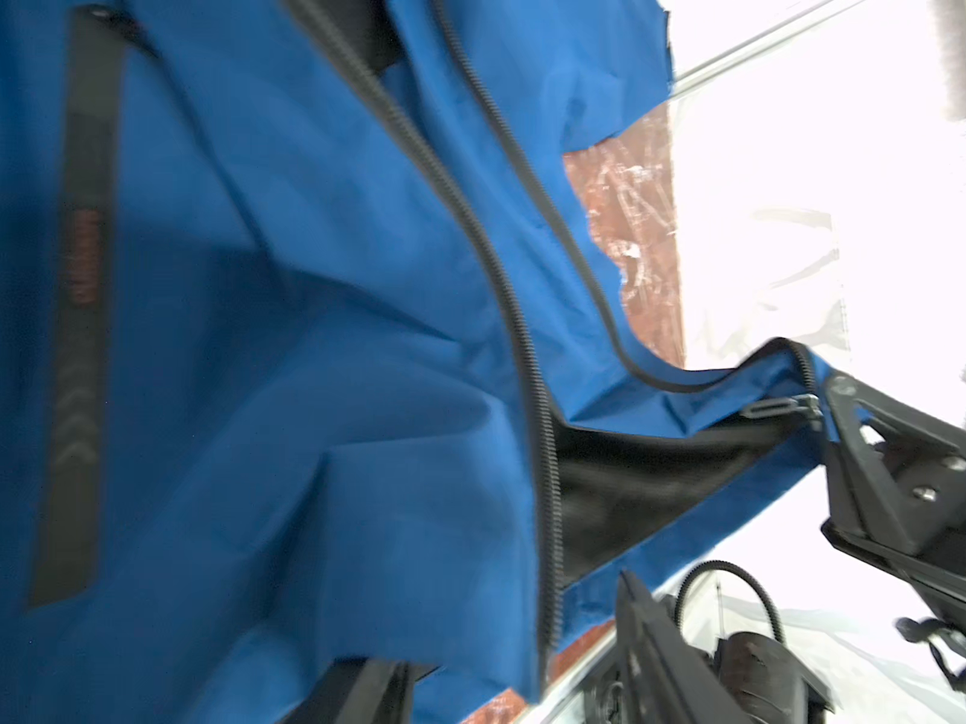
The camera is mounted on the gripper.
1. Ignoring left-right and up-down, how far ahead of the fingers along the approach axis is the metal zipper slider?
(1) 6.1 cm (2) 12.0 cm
2
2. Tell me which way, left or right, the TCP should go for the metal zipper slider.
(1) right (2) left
1
